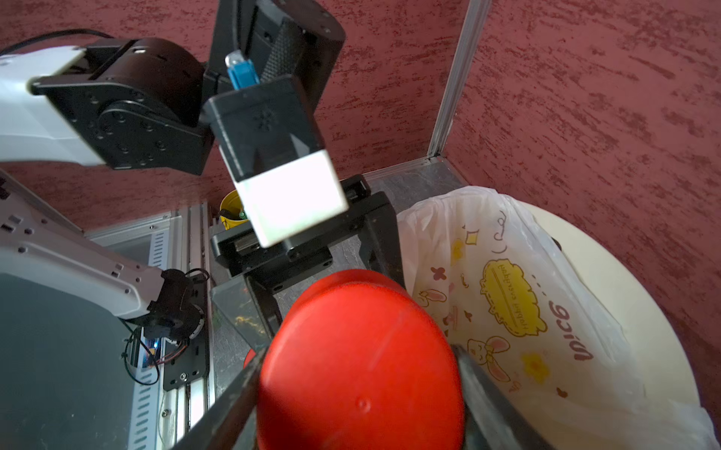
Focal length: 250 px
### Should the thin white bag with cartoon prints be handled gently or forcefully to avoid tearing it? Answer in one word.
Gently

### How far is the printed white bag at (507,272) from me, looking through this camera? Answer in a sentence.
From where the picture was taken, the printed white bag at (507,272) is about 332 mm away.

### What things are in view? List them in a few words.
Robot arms, red round object, printed white bag, cream bin, reddish walls

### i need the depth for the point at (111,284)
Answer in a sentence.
The distance between the lens and the point at (111,284) is 330 mm.

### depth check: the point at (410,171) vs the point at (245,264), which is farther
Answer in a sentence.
In this photo, of the point at (410,171) and the point at (245,264), the more distant one is the point at (410,171).

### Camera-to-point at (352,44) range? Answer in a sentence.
From the look of it, the point at (352,44) is 547 mm from the camera.

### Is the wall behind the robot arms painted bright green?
No, it's reddish.

